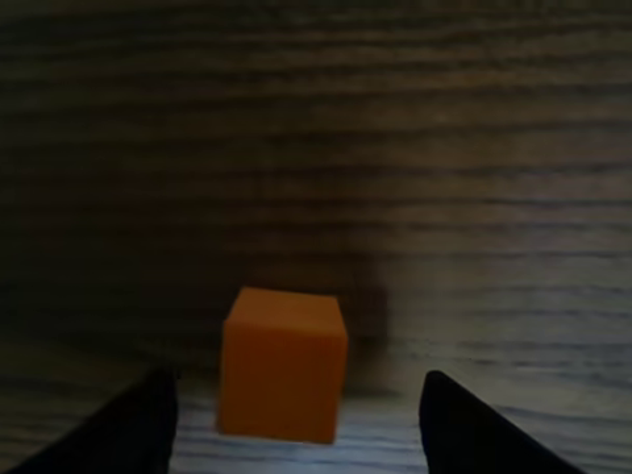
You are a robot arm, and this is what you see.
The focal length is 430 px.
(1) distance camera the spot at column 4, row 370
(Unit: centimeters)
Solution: Roughly 11.1 centimeters from the viewpoint.
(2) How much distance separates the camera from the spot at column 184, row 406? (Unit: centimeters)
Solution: The depth is 11.6 centimeters.
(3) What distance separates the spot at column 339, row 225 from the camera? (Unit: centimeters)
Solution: Depth: 11.1 centimeters.
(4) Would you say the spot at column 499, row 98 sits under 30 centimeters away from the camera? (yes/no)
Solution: Yes
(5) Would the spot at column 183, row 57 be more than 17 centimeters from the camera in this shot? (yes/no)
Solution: No
